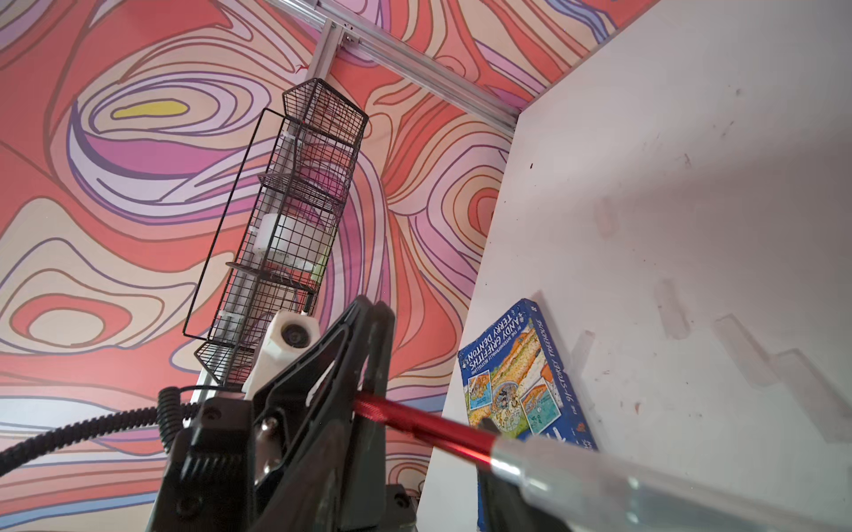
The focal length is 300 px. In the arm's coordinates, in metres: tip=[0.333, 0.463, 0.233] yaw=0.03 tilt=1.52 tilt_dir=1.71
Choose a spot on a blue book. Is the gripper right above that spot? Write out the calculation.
Blue book: pixel (519, 390)
Spot straight below the gripper: below the picture
Offset right in the picture ≈ -0.123 m
Offset up in the picture ≈ 0.150 m
Picture right, in the arm's axes = (cos(yaw), sin(yaw)) = (cos(0.03), sin(0.03)) = (1.000, 0.030)
Picture up, in the arm's axes = (-sin(yaw), cos(yaw)) = (-0.030, 1.000)
Move = offset right · picture right + offset up · picture up = -0.123 · (1.000, 0.030) + 0.150 · (-0.030, 1.000) = (-0.128, 0.146) m
New position = tip + move = (0.333, 0.463) + (-0.128, 0.146) = (0.205, 0.609) m
Distance to move = √((-0.128)² + 0.146²) = 0.194 m
Lined up (within 0.02 m)? 0.194 ≥ 0.02, so no
